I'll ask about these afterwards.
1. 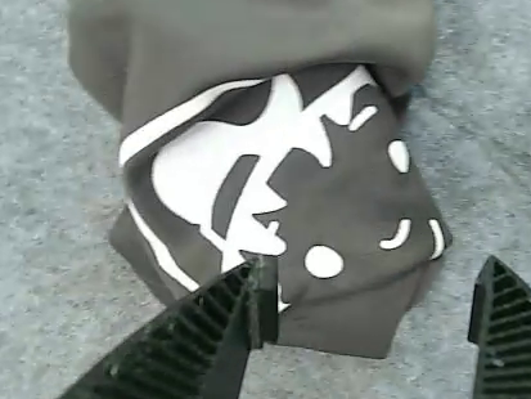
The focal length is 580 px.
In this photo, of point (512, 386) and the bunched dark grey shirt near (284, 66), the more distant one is the bunched dark grey shirt near (284, 66).
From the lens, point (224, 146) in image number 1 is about eighteen centimetres away.
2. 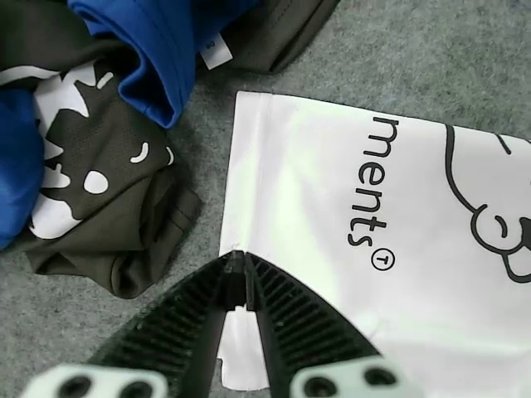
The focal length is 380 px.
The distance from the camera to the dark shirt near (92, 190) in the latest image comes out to seventeen centimetres.
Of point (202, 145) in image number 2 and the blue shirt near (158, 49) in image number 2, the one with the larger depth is point (202, 145) in image number 2.
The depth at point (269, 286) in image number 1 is twelve centimetres.
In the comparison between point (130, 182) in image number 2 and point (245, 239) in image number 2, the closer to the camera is point (130, 182) in image number 2.
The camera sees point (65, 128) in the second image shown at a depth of seventeen centimetres.
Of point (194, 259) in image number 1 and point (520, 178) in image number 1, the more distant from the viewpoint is point (520, 178) in image number 1.
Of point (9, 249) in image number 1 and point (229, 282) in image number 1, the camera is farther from point (9, 249) in image number 1.
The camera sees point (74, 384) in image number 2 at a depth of seven centimetres.
